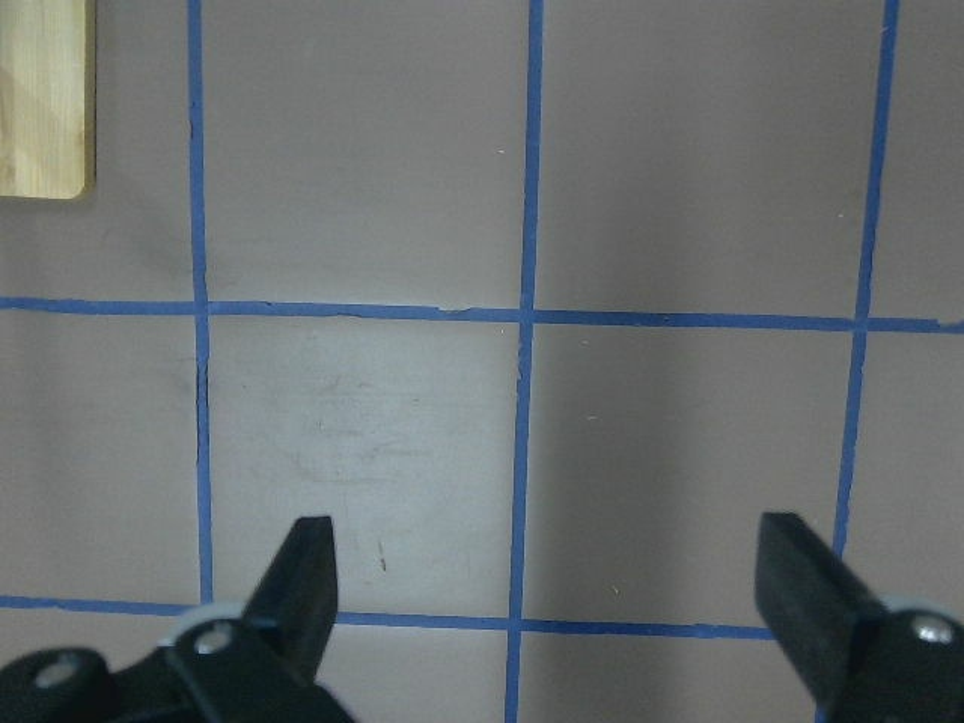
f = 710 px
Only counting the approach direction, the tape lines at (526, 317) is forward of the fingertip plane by 0.362m.
